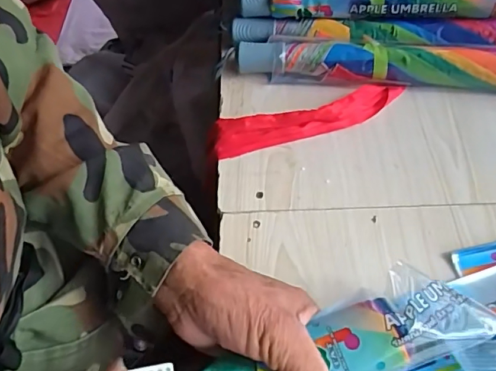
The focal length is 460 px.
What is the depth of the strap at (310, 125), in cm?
51.6
